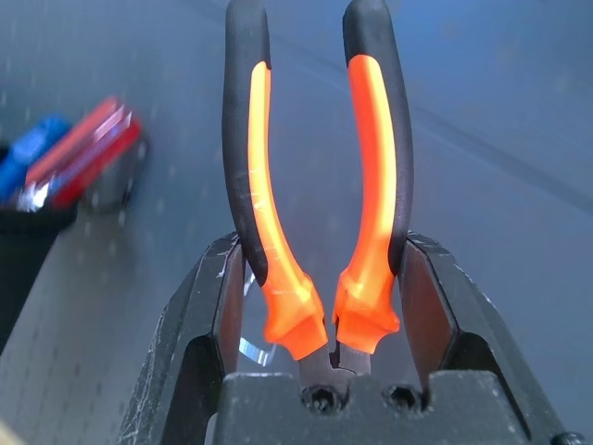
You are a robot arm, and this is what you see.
Straight-line distance, the point at (x=473, y=15) to the point at (x=80, y=256)? [inches] 11.2 in.
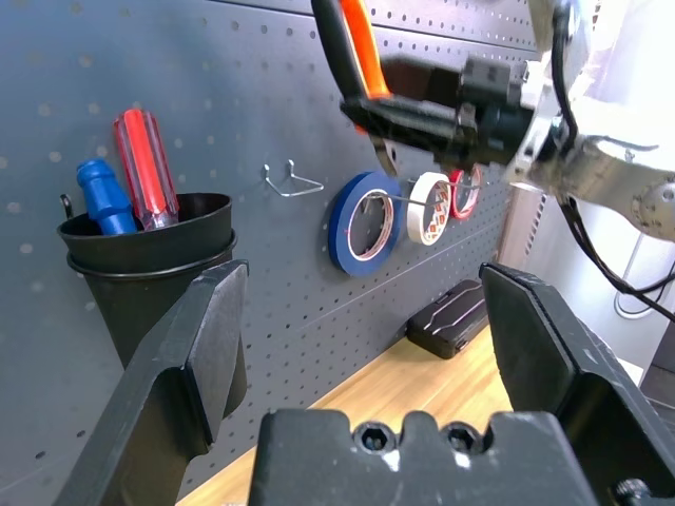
Straight-line distance, the point at (x=89, y=109) to the point at (x=18, y=134)? [inches] 1.5 in.
